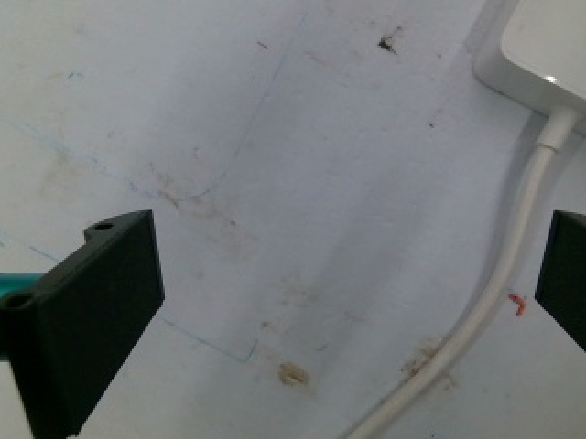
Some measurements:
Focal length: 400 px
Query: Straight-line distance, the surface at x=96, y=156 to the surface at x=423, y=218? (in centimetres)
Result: 16.3 cm
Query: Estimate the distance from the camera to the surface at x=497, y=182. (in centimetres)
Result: 17.9 cm
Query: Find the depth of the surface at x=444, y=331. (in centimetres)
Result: 18.4 cm
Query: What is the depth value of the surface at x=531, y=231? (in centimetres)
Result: 17.8 cm
